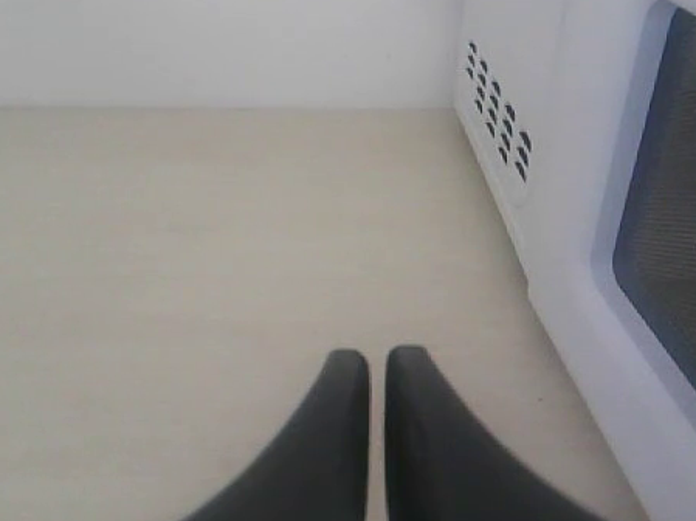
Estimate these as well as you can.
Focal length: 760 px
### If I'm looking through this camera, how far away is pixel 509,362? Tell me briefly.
The depth is 40.4 centimetres.

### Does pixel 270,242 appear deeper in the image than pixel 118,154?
Nope

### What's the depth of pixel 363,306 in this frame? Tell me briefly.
About 44.0 centimetres.

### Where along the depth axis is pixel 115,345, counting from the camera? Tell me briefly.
It's roughly 40.8 centimetres from the lens.

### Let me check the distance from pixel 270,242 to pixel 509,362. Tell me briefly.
That's roughly 17.5 centimetres.

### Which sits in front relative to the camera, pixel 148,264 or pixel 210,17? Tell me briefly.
That would be pixel 148,264.

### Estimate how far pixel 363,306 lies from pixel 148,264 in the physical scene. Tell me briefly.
roughly 13.6 centimetres

